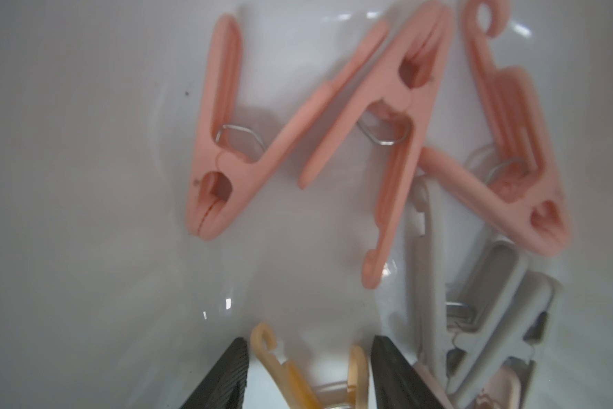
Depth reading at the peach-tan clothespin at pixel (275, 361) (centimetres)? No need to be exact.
Approximately 9 cm.
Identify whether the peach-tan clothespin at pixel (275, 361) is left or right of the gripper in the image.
Left.
